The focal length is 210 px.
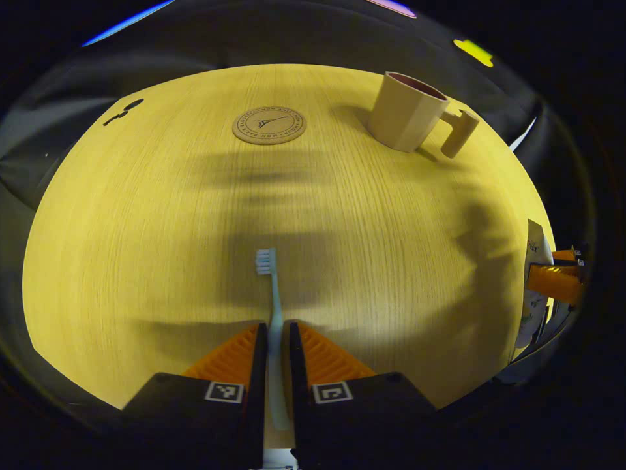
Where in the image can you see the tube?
[532,308]

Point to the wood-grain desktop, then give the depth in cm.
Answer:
[136,248], 14.4 cm

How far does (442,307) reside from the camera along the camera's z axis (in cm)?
16.0

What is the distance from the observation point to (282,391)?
0.112 m

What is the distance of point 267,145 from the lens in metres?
0.212

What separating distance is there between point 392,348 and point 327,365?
0.085 metres

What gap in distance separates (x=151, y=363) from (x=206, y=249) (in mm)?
132

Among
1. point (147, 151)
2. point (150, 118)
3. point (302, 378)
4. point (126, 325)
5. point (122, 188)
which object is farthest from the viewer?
point (150, 118)

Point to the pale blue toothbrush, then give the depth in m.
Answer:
(273,294), 0.144 m

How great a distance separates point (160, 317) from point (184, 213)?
0.109 metres

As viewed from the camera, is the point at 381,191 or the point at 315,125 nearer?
the point at 381,191

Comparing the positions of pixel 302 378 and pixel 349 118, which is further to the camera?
pixel 349 118

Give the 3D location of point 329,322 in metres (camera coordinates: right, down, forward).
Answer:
(0.015, 0.074, 0.145)

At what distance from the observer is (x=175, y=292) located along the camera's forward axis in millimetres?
137

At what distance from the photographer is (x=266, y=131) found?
21.9 cm

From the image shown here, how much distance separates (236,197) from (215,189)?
0.025 m

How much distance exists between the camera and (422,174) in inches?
8.81

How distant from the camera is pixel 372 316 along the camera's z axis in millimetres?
151

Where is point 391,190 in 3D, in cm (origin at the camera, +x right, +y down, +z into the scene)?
(8.4, -5.3, 20.5)

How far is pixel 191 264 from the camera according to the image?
149 millimetres
